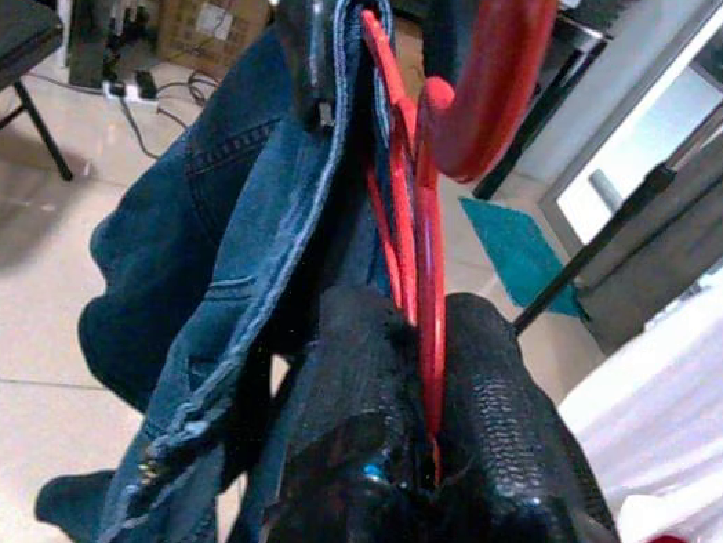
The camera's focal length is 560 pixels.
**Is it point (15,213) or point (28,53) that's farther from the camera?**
Point (15,213).

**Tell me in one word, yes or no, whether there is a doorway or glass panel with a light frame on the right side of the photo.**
Yes

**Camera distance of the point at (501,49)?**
0.060 m.

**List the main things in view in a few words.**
blue garment, red hangers, black gripper, teal mat, cables

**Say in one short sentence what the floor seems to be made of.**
The floor seems to be made of glossy beige tiles.

